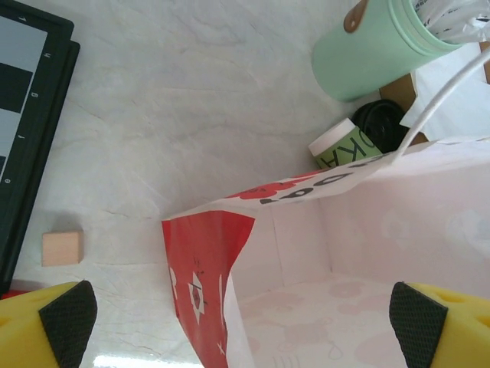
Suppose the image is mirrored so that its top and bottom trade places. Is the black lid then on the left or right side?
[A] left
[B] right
B
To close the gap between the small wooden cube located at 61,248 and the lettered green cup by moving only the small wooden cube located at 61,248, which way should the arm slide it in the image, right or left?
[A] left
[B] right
B
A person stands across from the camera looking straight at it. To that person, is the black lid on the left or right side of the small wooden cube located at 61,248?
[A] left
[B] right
A
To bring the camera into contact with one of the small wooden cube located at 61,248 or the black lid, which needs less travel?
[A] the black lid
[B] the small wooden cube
B
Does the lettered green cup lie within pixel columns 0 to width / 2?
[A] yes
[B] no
B
